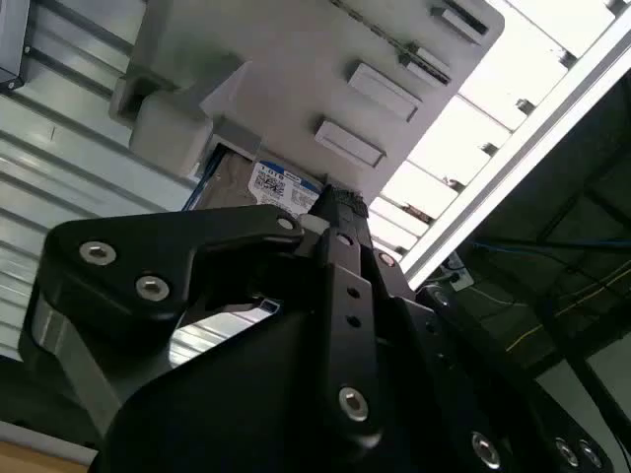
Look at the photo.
further back: the spot at 120,101 or the spot at 491,138	the spot at 491,138
est. distance the spot at 459,258 to the spot at 568,256	35 cm
camera depth of the spot at 206,366	7 cm
